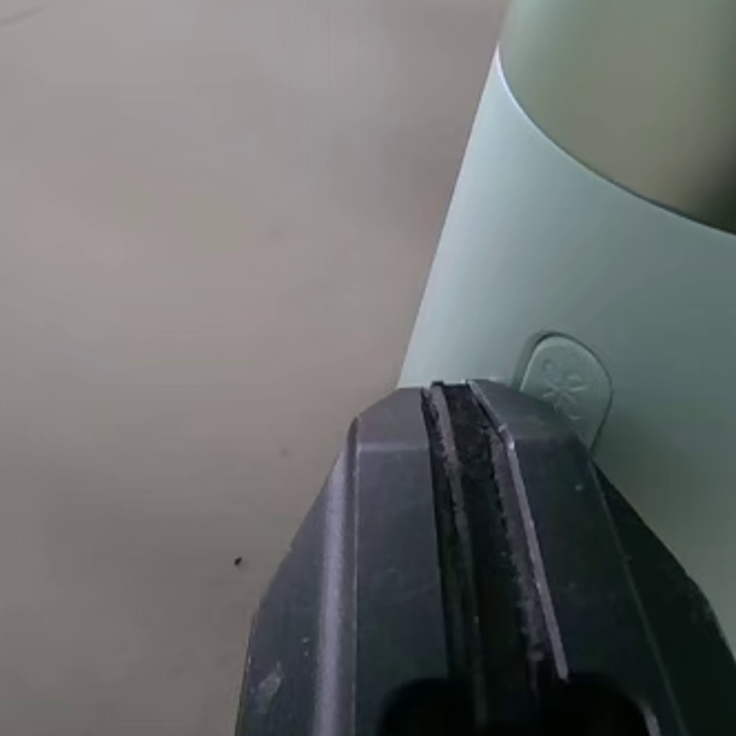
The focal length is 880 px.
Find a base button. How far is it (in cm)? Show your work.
Location: (564, 375)
Edge pixels: (532, 351), (607, 413)
Size in the image = √((607 − 532)² + (413 − 351)²) = 97 px
Physical size ≈ 1.0 cm
Depth = focal length × physical size ÷ size in the image = 880 × 1.0 ÷ 97 = 9.1 cm
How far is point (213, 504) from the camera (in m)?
0.122
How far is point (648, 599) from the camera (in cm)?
6.2
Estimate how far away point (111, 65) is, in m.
0.223
